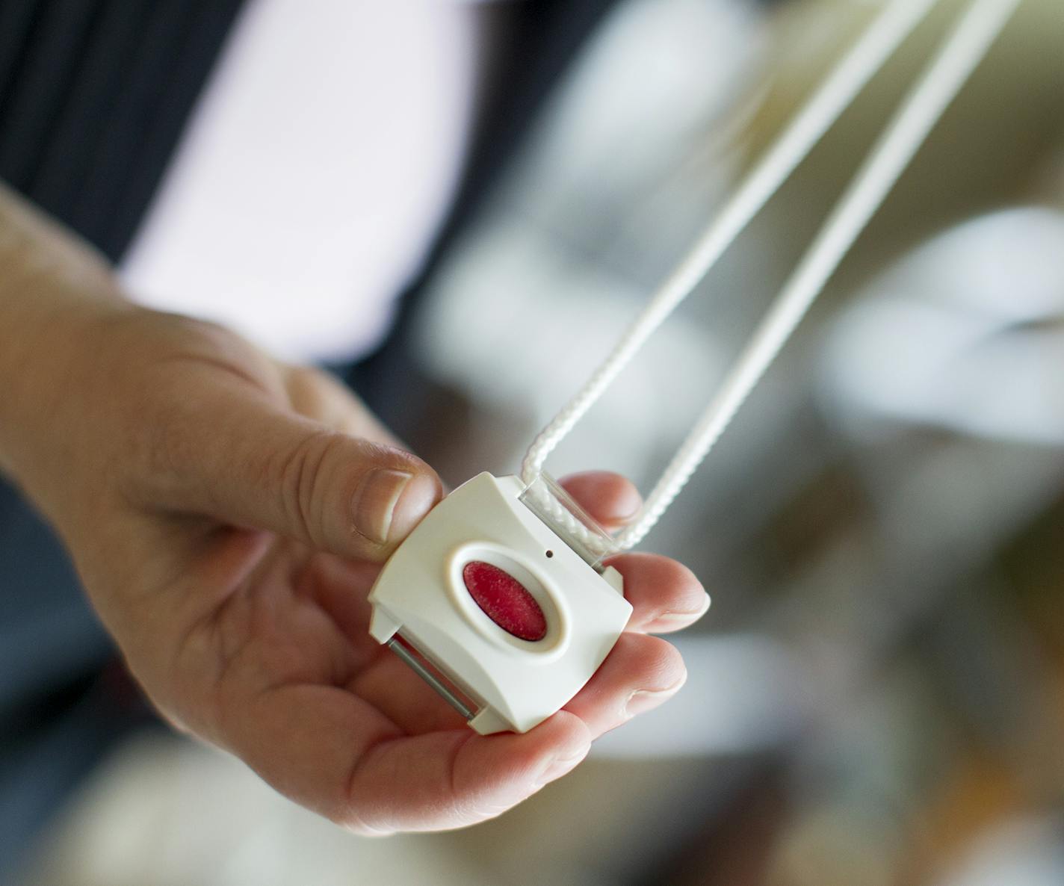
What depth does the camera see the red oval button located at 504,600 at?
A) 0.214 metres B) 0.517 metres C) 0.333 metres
A
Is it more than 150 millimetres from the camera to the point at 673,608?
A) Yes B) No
A
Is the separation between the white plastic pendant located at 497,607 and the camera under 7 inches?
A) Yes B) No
B
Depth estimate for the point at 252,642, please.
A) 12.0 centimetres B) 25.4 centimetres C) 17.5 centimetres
B
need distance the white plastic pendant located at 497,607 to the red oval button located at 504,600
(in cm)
0.2 centimetres
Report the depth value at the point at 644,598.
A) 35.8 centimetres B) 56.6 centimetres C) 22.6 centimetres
C
